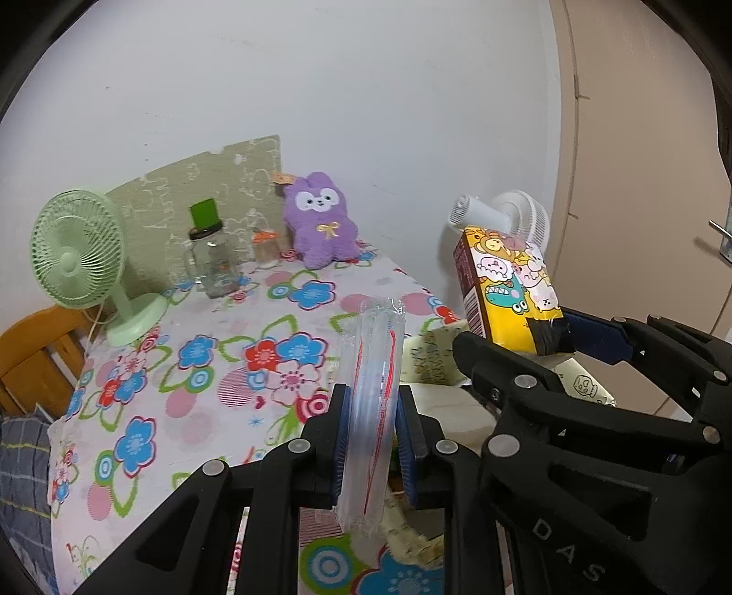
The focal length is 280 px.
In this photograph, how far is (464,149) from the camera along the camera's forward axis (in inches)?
27.23

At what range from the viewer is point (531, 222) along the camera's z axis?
1.916 ft

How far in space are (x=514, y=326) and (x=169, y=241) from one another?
26.57 inches

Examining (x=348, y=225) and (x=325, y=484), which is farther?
(x=348, y=225)

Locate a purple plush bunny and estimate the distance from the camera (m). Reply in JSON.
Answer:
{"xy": [320, 220], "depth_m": 0.528}

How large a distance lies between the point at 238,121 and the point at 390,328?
1.968 ft

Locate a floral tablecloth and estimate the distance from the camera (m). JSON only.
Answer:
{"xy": [206, 357], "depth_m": 0.366}

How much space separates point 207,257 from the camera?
0.445 metres

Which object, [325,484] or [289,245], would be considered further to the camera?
[289,245]

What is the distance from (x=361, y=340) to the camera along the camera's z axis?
0.124m

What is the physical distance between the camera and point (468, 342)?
4.22 inches

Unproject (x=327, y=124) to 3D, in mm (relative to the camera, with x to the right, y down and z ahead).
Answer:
(-93, -444, 523)

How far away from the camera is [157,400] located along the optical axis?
0.299m

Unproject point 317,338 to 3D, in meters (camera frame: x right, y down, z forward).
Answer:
(-0.071, 0.026, 0.385)

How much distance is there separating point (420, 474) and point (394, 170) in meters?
0.727

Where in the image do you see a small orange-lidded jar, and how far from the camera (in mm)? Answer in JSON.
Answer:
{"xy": [266, 245], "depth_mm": 539}

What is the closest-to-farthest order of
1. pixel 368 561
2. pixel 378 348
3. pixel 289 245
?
pixel 378 348 < pixel 368 561 < pixel 289 245

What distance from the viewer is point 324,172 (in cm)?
58.9

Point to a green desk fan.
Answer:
(83, 261)

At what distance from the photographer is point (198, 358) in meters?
0.366

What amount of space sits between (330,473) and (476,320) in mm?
84
